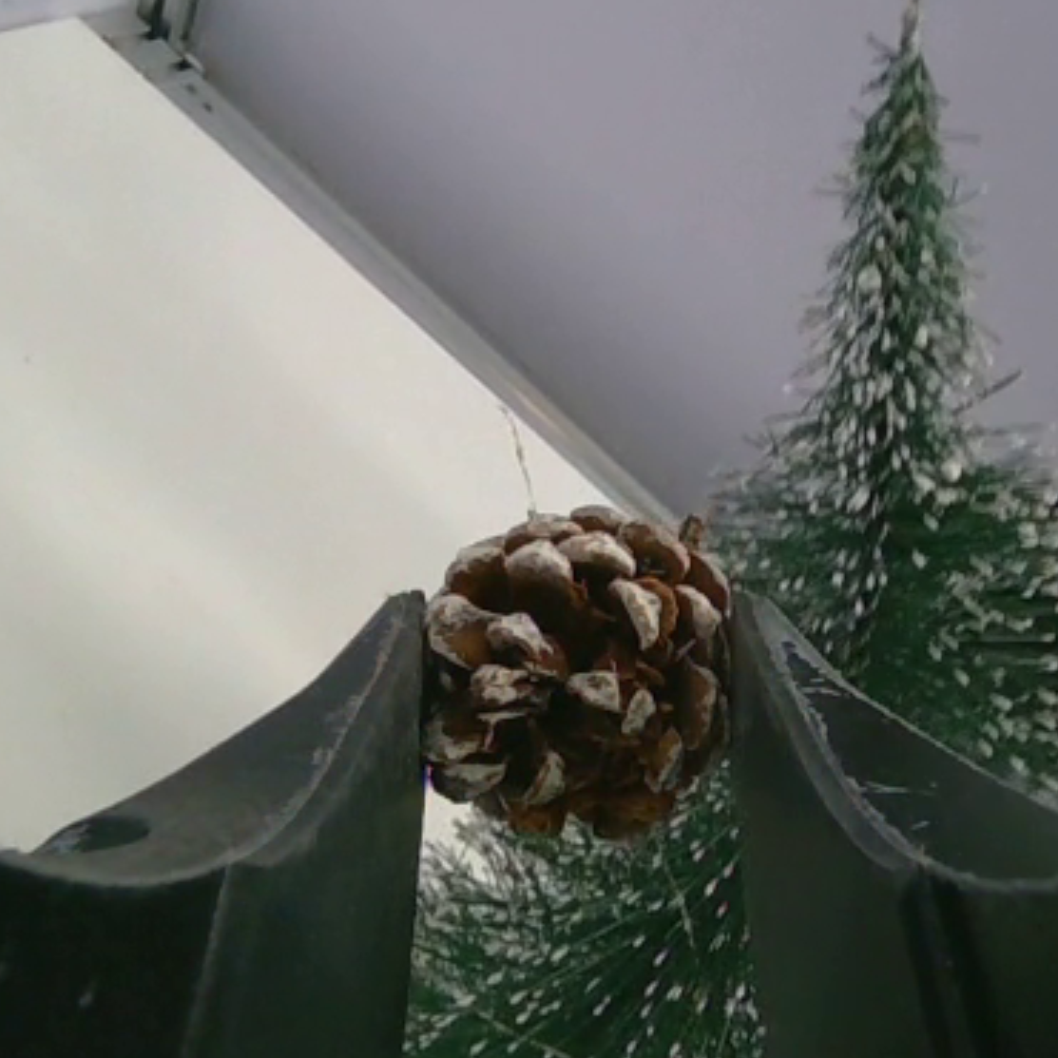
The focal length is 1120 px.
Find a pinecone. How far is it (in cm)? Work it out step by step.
Position in the image: (577, 671)
Endpoints: (572, 821), (581, 508)
Span in pixels = √((581 - 572)² + (821 - 508)²) = 313 px
Real span ≈ 4.0 cm
Depth = focal length × real span / span in pixels = 1120 × 4.0 / 313 = 14.3 cm
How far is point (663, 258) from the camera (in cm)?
65.2
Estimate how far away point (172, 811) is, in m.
0.08
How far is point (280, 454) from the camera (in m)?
0.56
